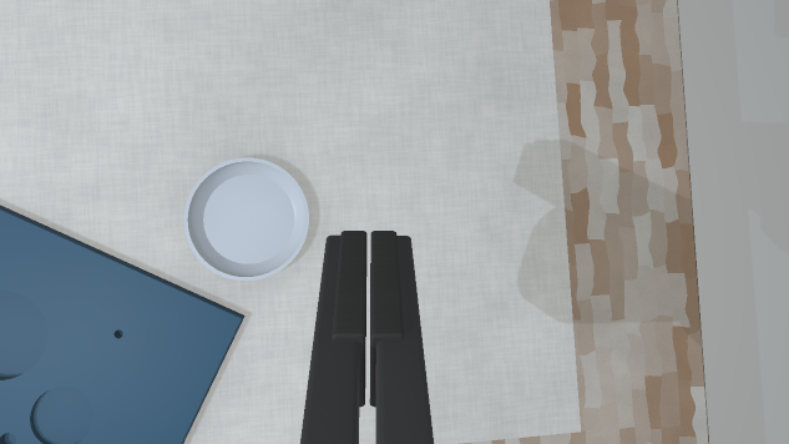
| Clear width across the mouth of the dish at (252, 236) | 6.0 cm |
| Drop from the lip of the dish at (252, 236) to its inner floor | 0.7 cm |
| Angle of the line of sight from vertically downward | 6 deg |
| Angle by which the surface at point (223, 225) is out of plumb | 90 deg |
